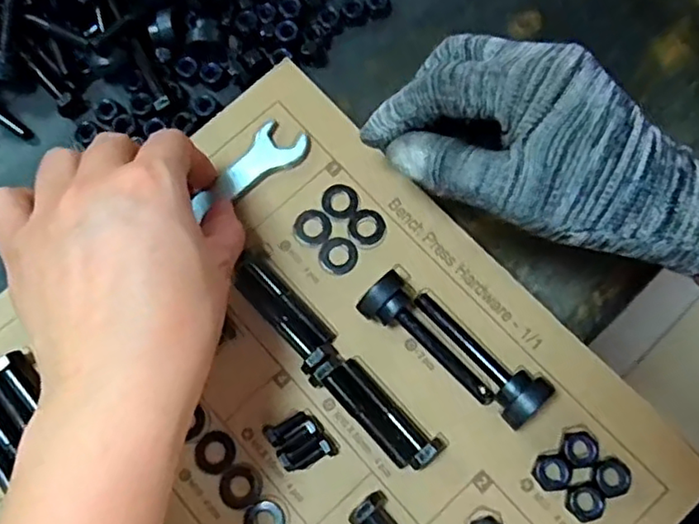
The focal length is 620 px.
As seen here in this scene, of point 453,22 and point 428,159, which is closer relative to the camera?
point 428,159

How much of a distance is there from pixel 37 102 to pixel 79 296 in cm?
23.3

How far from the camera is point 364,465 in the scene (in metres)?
0.30

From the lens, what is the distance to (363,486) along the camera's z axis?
297 millimetres

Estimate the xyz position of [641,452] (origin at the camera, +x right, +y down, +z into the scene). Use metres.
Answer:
(0.134, 0.087, 0.285)

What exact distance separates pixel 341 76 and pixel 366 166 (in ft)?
0.32

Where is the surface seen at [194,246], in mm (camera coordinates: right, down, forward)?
(-61, -6, 244)

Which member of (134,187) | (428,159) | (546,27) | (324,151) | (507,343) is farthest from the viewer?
(546,27)

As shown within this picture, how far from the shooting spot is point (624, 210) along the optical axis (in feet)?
0.82

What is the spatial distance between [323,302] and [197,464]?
9.9 centimetres

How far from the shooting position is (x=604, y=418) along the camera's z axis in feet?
0.96

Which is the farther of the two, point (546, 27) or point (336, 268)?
point (546, 27)

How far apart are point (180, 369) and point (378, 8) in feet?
0.93

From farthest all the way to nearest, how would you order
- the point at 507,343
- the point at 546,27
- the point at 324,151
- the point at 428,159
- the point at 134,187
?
1. the point at 546,27
2. the point at 324,151
3. the point at 507,343
4. the point at 428,159
5. the point at 134,187

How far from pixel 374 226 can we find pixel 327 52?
0.14 metres

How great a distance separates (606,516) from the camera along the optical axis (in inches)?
11.06

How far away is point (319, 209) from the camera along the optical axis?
330 mm

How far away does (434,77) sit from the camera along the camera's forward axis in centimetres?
26.7

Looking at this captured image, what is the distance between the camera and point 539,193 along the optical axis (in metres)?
0.26

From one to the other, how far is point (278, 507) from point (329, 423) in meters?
0.04

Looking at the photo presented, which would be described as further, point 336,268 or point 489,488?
point 336,268

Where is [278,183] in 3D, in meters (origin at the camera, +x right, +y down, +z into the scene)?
(-0.038, -0.042, 0.334)

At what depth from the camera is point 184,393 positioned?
22.3cm
